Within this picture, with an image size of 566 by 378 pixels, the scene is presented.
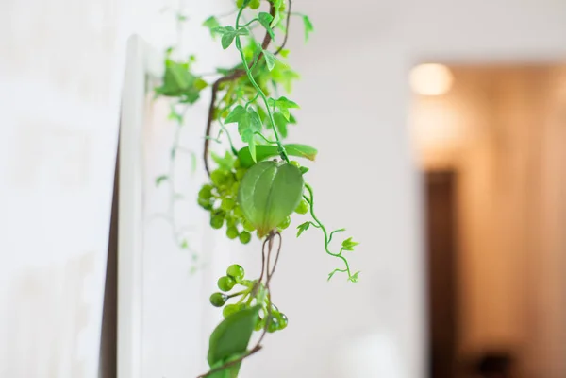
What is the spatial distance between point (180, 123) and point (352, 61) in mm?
1559

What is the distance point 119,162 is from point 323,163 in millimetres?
1628

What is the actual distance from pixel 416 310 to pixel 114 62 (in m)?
1.91

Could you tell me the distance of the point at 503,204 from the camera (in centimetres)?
434

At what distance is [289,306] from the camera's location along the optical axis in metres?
1.72

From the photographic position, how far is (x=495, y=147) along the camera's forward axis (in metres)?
4.45

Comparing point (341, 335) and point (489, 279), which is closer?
point (341, 335)

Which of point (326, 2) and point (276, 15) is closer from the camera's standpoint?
point (276, 15)

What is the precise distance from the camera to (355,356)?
82.8 inches

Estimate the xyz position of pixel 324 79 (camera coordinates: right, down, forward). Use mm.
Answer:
(155, -412, 2371)

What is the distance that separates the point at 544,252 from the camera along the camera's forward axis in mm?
3758

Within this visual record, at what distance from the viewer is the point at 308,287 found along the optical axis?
185 centimetres

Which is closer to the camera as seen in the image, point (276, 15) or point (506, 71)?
point (276, 15)

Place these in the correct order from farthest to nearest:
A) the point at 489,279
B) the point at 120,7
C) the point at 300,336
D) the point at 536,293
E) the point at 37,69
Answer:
1. the point at 489,279
2. the point at 536,293
3. the point at 300,336
4. the point at 120,7
5. the point at 37,69

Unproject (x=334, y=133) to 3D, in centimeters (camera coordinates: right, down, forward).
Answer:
(19, -21, 238)

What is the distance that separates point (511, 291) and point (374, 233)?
2.39 metres

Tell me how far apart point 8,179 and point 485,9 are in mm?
2245

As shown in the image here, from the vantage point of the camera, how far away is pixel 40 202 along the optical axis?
587 millimetres

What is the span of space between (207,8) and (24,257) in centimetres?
82

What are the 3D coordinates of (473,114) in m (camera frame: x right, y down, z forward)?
(1.40, -0.55, 4.62)

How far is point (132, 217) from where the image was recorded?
759 mm

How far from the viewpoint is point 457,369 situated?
4.71m

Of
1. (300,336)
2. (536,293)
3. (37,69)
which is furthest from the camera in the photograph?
(536,293)
